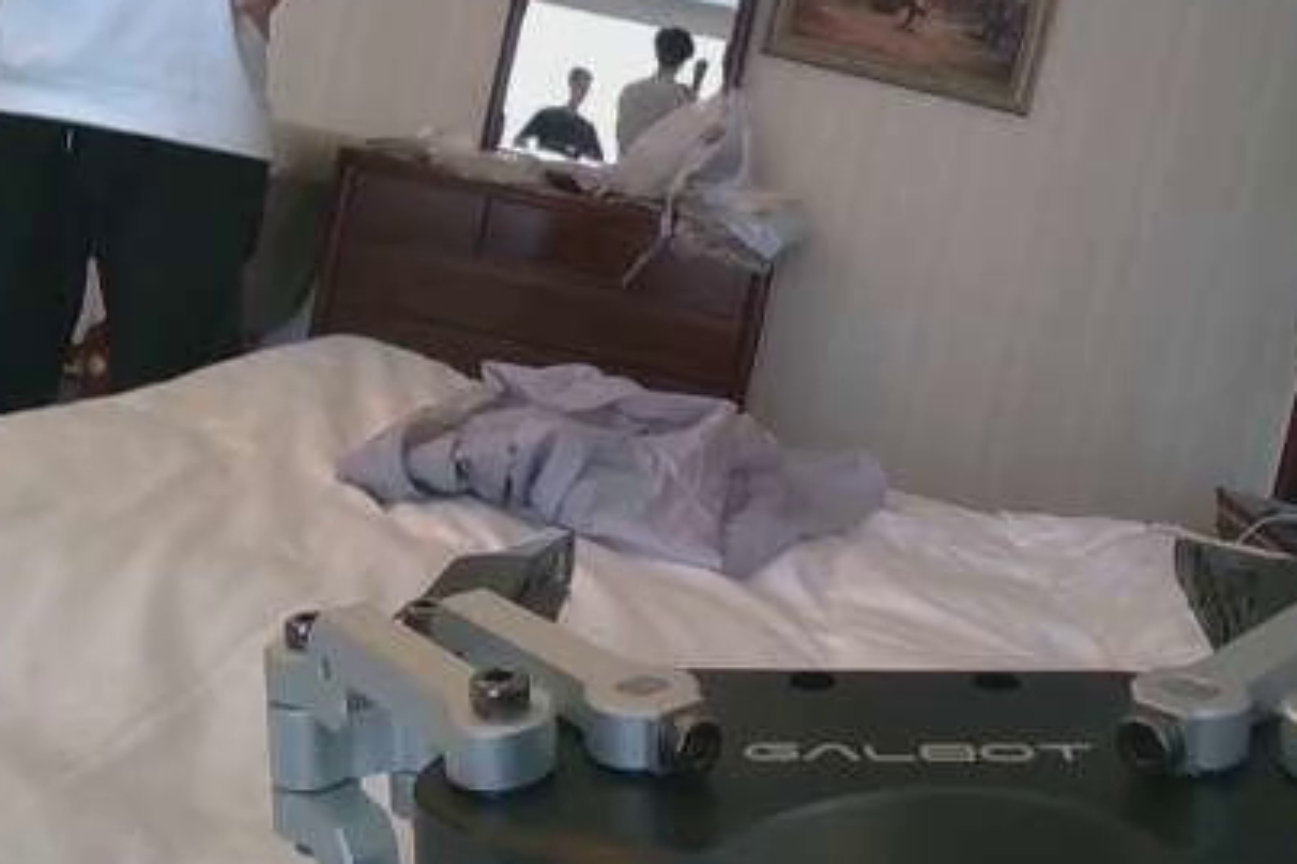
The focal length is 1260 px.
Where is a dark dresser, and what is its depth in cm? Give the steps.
Location: (447, 264)
Edge pixels: (330, 239), (760, 330)
Apparent span = √((760 − 330)² + (330 − 239)²) = 440 px
Physical span ≈ 113.2 cm
Distance = focal length × physical span ÷ apparent span = 1260 × 113.2 ÷ 440 = 324.2 cm
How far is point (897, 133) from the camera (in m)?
3.678
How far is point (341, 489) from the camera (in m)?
1.159
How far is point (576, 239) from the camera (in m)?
3.225
